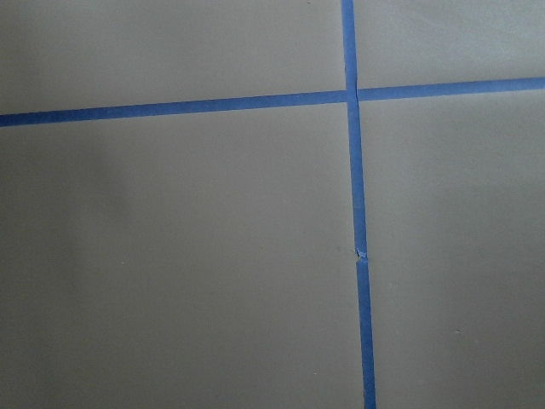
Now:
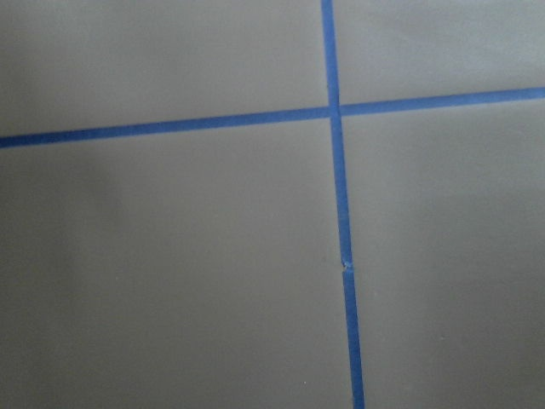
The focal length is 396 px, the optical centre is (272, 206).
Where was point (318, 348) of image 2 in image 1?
[330, 340]
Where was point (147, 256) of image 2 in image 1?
[154, 243]
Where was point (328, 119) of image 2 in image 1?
[345, 104]
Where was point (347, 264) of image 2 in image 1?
[361, 254]
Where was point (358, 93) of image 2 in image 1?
[377, 77]
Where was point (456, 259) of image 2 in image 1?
[473, 251]
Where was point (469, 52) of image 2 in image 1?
[493, 37]
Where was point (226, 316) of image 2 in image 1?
[235, 306]
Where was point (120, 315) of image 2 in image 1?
[125, 303]
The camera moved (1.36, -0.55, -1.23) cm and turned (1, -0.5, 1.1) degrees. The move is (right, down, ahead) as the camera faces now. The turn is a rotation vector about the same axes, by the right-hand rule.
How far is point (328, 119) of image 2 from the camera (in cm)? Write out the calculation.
Same point in image 1: (345, 104)
Lens distortion: small
Corrected for the turn = (345, 104) rotated by (-1, 0.5, -1.1) degrees = (346, 110)
Parallax in x = 346 − 328 = 18 px
Pixels from centre = 346 − 272 = 74 px
Depth = (focal length × move right − pixels from centre × move ahead) / parallax = (396 × 1.36 − 74 × (-1.23)) / 18 = (538.56 − (-91.02)) / 18 = 629.58 / 18 = 35.0 cm
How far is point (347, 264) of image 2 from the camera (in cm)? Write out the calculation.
Same point in image 1: (361, 254)
Lens distortion: small
Corrected for the turn = (361, 254) rotated by (-1, 0.5, -1.1) degrees = (366, 259)
Parallax in x = 366 − 347 = 19 px
Pixels from centre = 366 − 272 = 94 px
Depth = (focal length × move right − pixels from centre × move ahead) / parallax = (396 × 1.36 − 94 × (-1.23)) / 19 = (538.56 − (-115.62)) / 19 = 654.18 / 19 = 34.4 cm
